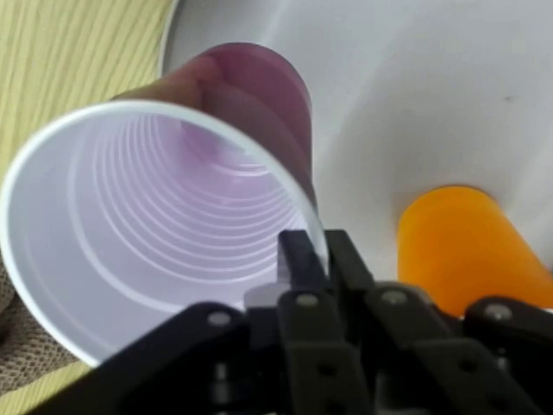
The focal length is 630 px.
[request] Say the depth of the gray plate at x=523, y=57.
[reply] 32 centimetres
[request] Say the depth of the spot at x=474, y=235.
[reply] 31 centimetres
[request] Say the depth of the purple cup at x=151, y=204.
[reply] 22 centimetres
